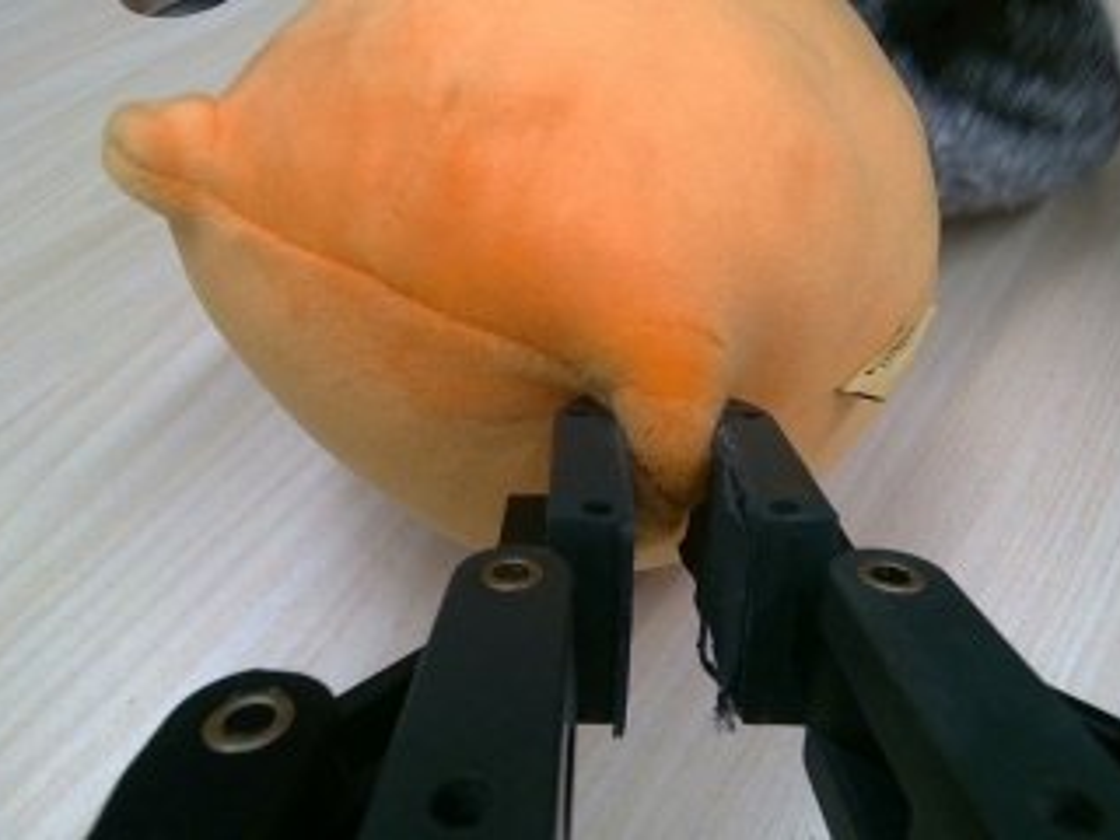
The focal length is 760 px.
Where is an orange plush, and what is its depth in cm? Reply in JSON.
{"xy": [523, 204], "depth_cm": 9.1}
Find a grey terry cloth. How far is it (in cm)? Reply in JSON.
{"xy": [1006, 61], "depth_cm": 19.2}
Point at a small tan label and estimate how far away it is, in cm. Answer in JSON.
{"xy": [876, 379], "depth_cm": 13.5}
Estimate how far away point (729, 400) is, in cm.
10.1
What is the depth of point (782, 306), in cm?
10.0
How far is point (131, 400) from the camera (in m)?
0.199
